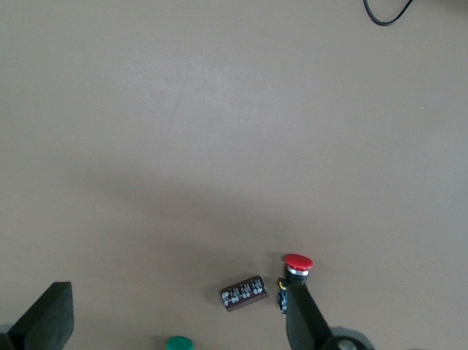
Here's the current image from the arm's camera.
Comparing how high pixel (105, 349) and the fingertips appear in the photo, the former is lower.
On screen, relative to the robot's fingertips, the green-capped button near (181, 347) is lower.
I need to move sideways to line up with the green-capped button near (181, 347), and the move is 2.3 cm left.
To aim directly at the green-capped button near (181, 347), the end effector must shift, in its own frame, down.
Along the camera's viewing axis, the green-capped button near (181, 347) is 51.0 cm out.
